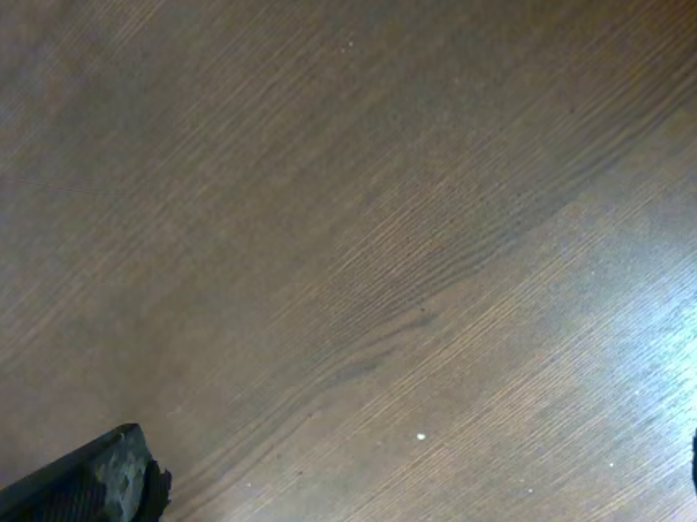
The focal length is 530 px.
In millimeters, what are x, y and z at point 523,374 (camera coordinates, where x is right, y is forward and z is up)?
(119, 346, -77)

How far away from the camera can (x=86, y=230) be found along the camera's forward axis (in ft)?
1.258

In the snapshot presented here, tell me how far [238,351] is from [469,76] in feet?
0.794

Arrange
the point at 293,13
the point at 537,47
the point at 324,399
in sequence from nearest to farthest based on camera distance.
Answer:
the point at 537,47, the point at 293,13, the point at 324,399

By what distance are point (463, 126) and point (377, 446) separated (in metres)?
0.227

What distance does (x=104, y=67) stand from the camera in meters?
0.367

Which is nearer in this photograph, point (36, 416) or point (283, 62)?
point (283, 62)

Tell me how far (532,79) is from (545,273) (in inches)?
4.92

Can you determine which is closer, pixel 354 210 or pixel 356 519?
pixel 354 210

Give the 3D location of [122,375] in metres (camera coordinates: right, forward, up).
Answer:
(-0.161, 0.393, -0.082)

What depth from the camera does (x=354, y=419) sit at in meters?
0.369

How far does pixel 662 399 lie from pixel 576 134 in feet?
0.613

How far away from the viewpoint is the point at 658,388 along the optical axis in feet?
1.089

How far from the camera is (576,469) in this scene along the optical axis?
348mm

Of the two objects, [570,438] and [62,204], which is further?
[62,204]

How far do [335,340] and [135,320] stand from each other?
0.143 meters

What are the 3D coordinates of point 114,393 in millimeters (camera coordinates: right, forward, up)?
(-168, 395, -96)

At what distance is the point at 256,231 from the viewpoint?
1.193 feet

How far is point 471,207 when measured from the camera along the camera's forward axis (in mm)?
338

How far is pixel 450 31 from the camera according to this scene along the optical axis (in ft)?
1.074

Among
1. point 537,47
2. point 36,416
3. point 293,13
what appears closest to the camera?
point 537,47

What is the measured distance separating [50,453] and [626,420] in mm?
416

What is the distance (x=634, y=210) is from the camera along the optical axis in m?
0.321
